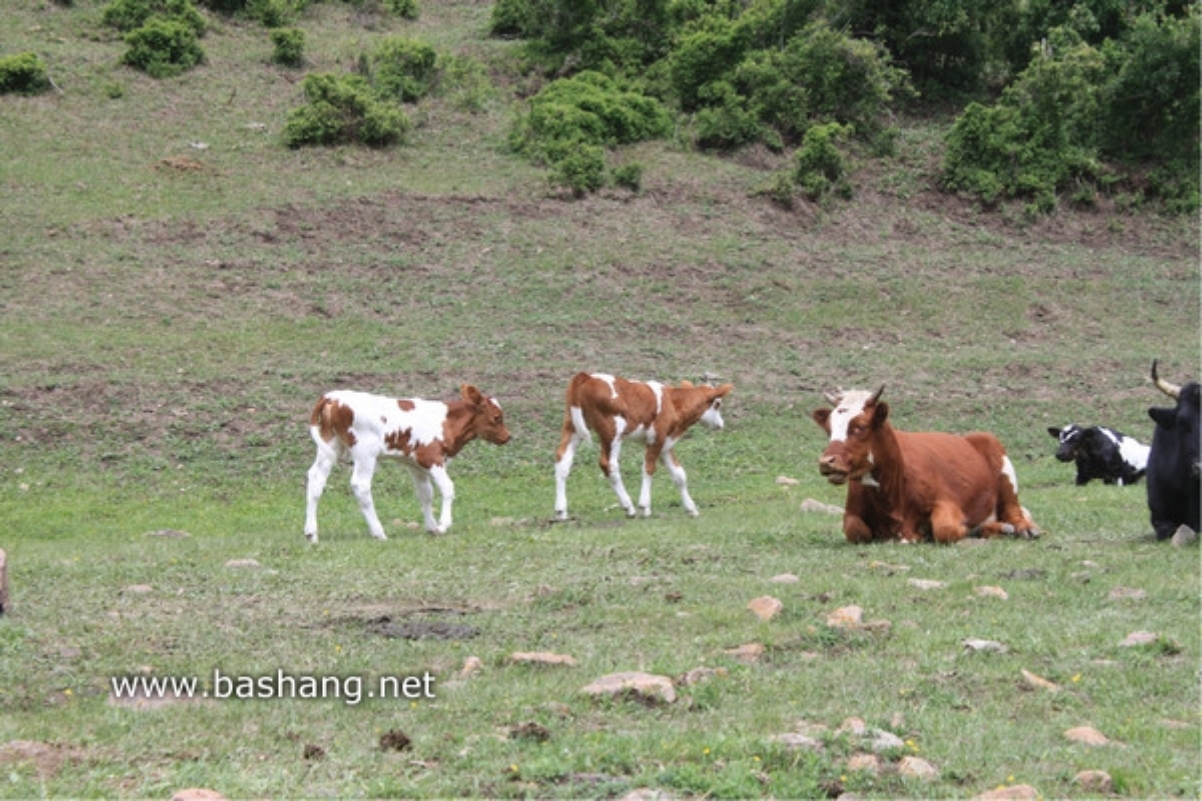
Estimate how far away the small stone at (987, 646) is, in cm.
928.9
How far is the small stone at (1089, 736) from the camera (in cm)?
759.0
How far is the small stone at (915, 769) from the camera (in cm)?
705.1
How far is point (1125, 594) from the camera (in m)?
11.086
